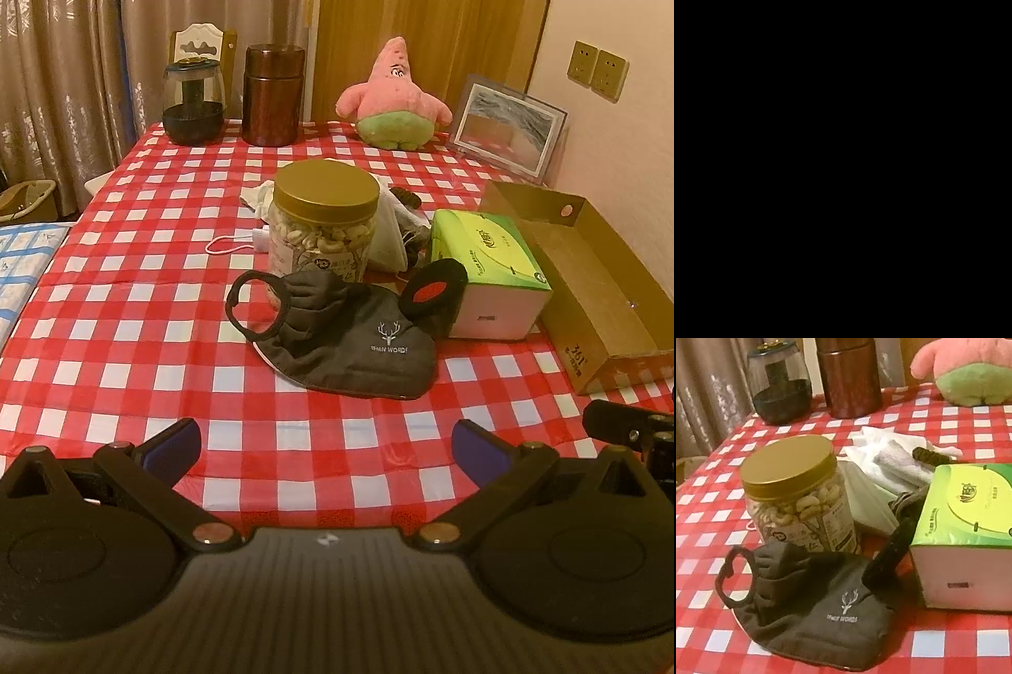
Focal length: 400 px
Between the green tissue box at 977,529 and the spot at pixel 874,553, the one that lies farther from the camera is the spot at pixel 874,553.
Seen from the camera, the spot at pixel 777,586 lies at a depth of 35.9 centimetres.
The z-distance from the camera to the spot at pixel 959,450 is 52.6 centimetres.
The segment joining the spot at pixel 696,349 and the green tissue box at 977,529 has a length of 192.0 centimetres.
The camera is separated from the spot at pixel 696,349 by 181.6 centimetres.
The image puts the spot at pixel 834,664 at a depth of 31.5 centimetres.
The spot at pixel 851,470 has a depth from the camera of 38.0 centimetres.
